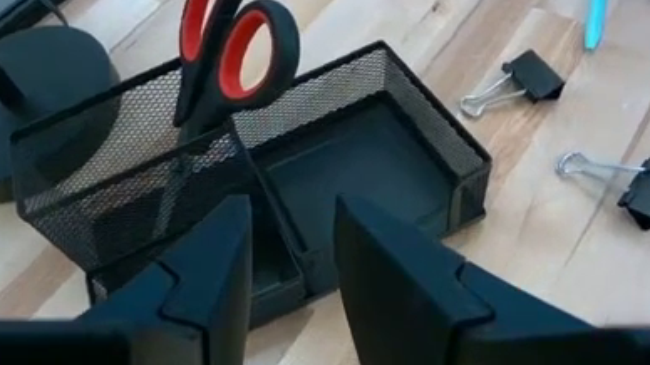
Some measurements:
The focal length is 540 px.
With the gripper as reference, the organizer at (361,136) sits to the right.
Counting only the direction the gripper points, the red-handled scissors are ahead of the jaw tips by 0.13 m.
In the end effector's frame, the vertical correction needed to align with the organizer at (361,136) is 0.07 m down.
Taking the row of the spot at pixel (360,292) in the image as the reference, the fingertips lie above it.
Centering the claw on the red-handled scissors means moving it 0.02 m left and 0.02 m up.
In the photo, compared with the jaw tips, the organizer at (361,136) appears higher.
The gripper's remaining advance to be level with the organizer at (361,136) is 0.22 m.
